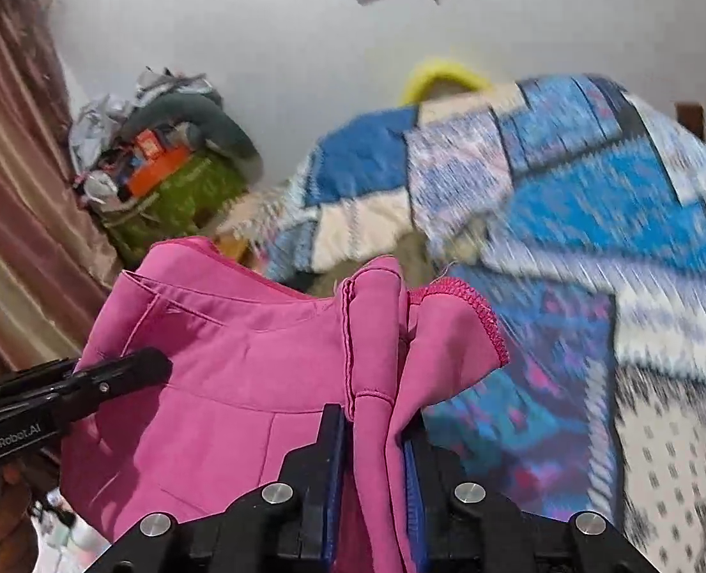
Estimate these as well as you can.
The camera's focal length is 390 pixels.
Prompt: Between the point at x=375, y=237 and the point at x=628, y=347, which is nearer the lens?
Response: The point at x=628, y=347

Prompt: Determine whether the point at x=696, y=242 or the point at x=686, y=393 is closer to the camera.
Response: The point at x=686, y=393

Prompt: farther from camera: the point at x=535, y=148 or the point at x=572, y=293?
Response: The point at x=535, y=148

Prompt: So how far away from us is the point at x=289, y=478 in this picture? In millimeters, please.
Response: 84 mm

